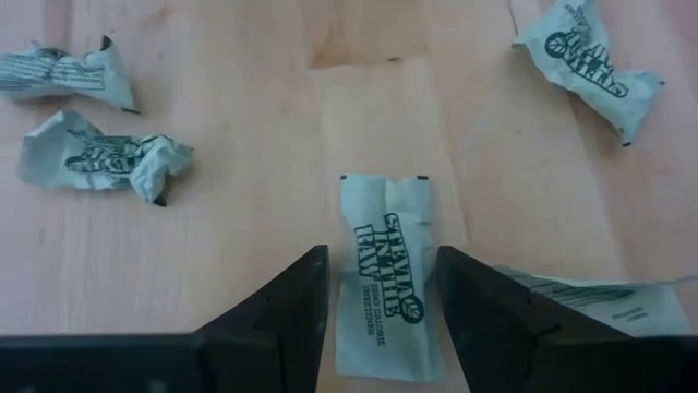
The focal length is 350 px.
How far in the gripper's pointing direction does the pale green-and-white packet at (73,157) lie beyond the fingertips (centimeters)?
1.4 cm or so.

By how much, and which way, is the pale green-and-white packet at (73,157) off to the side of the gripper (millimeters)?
100 mm to the left, roughly.

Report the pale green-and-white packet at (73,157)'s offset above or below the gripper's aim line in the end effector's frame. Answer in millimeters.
Move the gripper 30 mm up.

